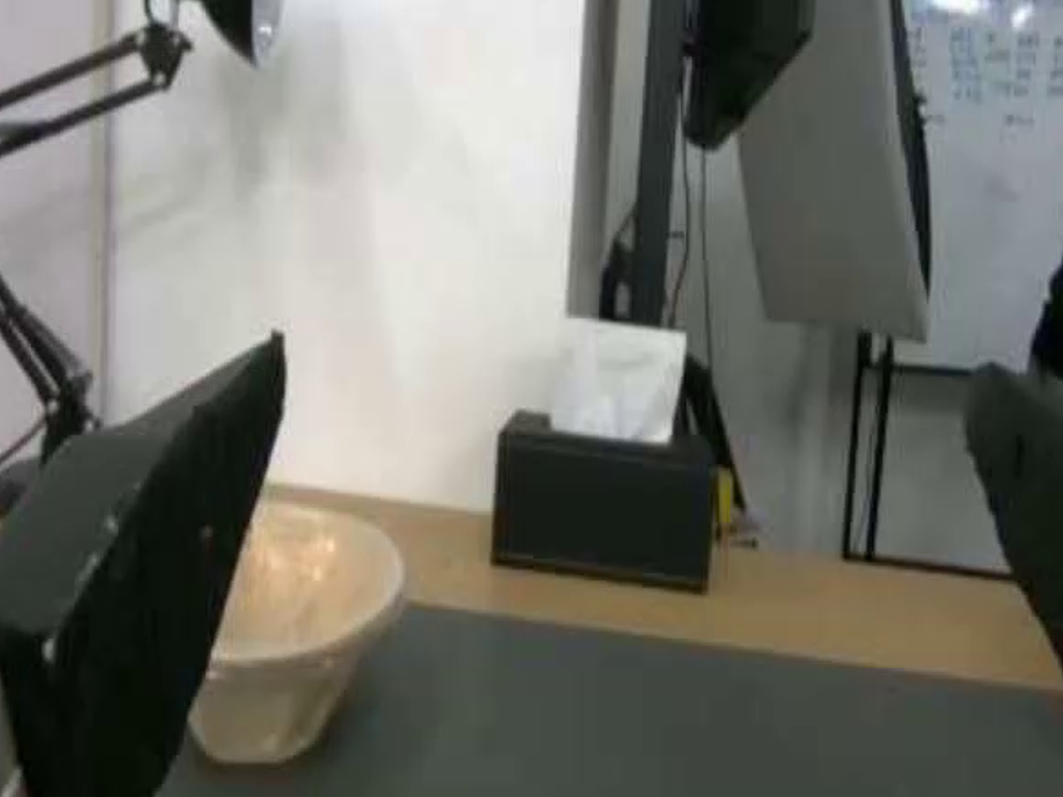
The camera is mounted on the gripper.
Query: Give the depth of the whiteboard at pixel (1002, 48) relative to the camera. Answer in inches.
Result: 102.4 inches
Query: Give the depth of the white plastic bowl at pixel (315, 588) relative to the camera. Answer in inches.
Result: 23.0 inches
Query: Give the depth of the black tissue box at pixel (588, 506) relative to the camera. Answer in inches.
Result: 31.2 inches
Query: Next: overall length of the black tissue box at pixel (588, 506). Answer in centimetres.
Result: 19.4 centimetres
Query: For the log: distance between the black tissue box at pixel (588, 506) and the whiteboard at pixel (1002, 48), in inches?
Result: 93.8 inches
